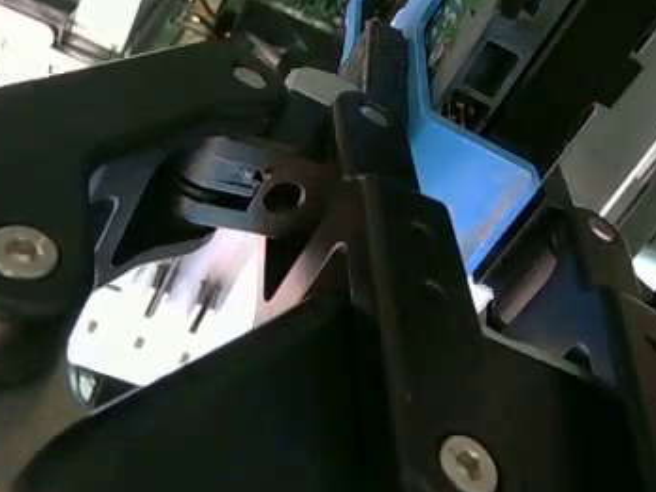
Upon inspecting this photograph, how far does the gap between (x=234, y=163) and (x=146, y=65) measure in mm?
18

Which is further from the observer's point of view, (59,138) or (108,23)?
(108,23)

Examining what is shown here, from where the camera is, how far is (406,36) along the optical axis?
6.33 inches

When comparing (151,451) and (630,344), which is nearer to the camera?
(151,451)

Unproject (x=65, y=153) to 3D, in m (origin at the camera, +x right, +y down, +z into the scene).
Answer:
(-0.029, -0.010, 0.085)

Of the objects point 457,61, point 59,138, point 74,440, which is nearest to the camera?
point 74,440

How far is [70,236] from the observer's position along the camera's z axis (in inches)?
3.00

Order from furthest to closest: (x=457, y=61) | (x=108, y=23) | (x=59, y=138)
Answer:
(x=108, y=23)
(x=457, y=61)
(x=59, y=138)

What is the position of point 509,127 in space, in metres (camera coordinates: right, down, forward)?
(0.035, -0.023, 0.140)

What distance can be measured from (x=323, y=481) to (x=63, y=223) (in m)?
0.036

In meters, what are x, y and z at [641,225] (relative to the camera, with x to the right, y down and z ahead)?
(0.150, -0.010, 0.347)

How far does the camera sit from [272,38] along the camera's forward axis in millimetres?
382

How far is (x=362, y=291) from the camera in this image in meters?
0.086

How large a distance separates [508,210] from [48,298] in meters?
0.087

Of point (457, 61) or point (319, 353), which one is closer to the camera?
point (319, 353)

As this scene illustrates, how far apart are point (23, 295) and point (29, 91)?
31mm

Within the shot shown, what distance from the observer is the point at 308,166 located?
0.110 m

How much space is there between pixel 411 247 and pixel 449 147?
0.045m

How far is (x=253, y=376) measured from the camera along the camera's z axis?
7.5cm

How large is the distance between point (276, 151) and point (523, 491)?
0.189 ft

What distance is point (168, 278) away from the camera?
0.589m

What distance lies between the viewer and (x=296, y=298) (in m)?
0.105

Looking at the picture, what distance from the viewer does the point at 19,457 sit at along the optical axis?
0.069 m
